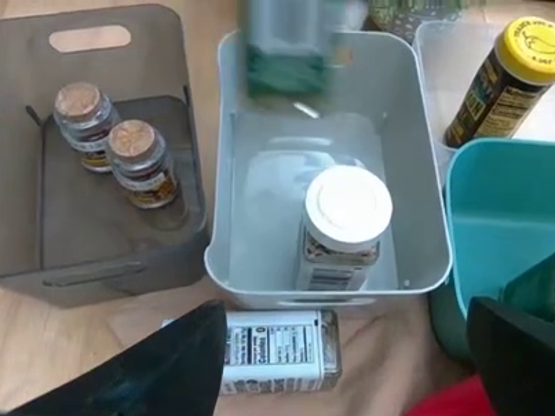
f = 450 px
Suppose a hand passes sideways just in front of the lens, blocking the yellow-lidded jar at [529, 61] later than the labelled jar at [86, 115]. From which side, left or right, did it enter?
Left

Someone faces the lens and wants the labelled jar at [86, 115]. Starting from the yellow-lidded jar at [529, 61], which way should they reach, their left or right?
Right

